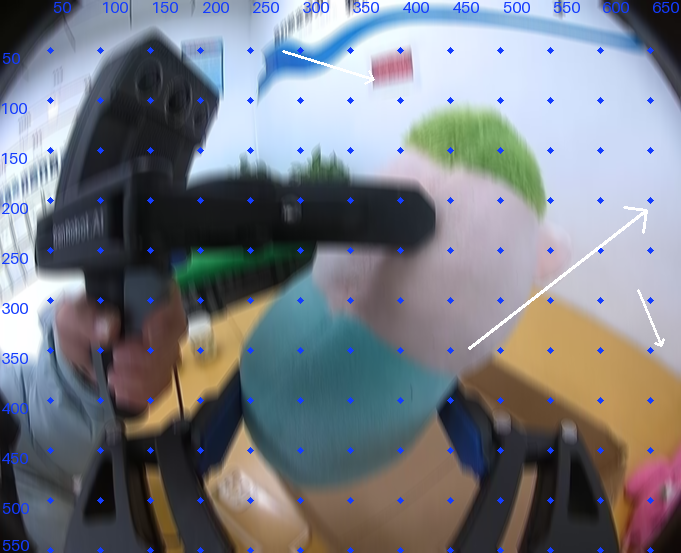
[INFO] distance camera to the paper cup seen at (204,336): 48.8 centimetres
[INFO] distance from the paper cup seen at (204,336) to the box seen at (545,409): 64.4 centimetres
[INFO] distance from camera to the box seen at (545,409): 29.0 centimetres
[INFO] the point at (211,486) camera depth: 26.1 centimetres
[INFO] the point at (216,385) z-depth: 44.0 centimetres
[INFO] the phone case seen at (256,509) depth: 24.4 centimetres
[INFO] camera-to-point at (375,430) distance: 7.7 centimetres
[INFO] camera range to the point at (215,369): 47.5 centimetres
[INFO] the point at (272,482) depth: 28.2 centimetres
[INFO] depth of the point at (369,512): 23.9 centimetres
